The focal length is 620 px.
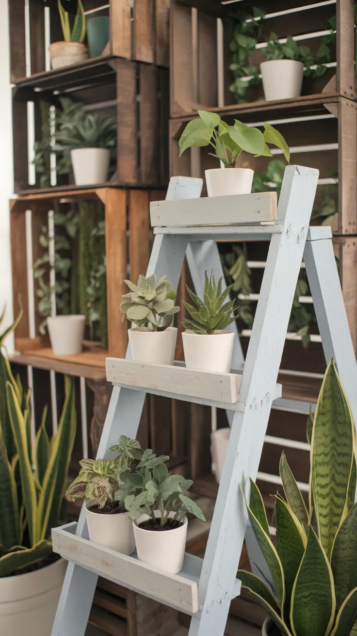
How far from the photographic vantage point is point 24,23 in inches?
87.0

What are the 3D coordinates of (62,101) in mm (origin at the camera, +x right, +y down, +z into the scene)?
(-411, -771, 2199)

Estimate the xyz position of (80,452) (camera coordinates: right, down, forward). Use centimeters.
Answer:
(-39, 53, 246)

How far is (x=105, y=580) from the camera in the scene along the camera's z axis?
6.33ft

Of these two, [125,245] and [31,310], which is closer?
[125,245]

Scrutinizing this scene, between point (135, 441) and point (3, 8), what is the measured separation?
6.70 ft

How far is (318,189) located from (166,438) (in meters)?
0.96

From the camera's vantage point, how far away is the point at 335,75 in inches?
59.9

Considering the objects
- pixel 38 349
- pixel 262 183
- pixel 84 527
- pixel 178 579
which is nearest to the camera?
pixel 178 579

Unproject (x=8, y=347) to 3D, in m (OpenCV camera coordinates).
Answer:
(-0.71, 0.12, 2.60)

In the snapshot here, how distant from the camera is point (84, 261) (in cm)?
223

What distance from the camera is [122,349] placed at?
1.91 meters

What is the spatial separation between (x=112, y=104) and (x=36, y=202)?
1.48 feet

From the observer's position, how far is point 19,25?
2188mm

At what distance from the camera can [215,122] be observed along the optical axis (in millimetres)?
1276

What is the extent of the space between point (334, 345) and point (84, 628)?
87 cm

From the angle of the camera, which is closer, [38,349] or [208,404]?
[208,404]

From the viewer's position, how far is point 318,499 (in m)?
1.26

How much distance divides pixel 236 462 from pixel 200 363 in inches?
8.0

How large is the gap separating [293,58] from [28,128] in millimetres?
1232

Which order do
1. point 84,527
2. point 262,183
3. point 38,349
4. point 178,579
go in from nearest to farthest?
point 178,579, point 84,527, point 262,183, point 38,349

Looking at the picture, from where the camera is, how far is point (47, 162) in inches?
89.2

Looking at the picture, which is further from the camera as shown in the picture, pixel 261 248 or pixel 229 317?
pixel 261 248
